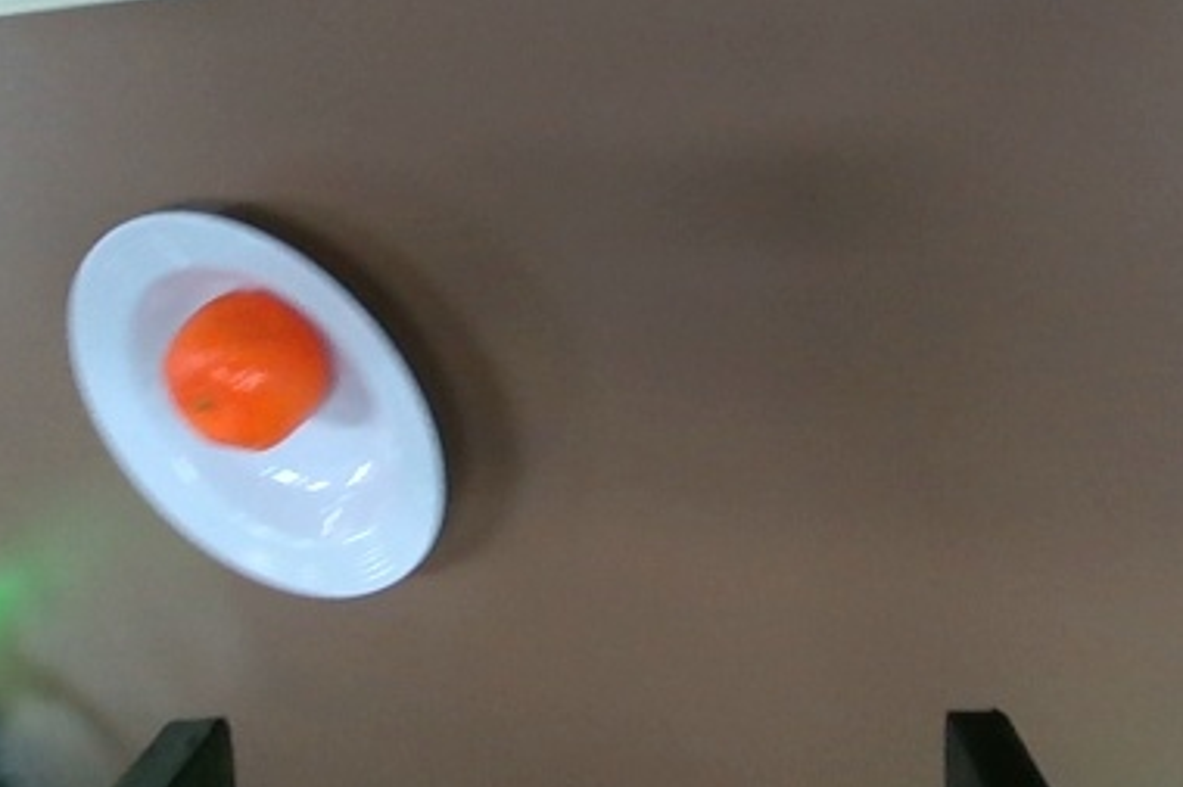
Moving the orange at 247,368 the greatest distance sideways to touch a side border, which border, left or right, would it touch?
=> right
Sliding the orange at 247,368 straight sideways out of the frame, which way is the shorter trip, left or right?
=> left
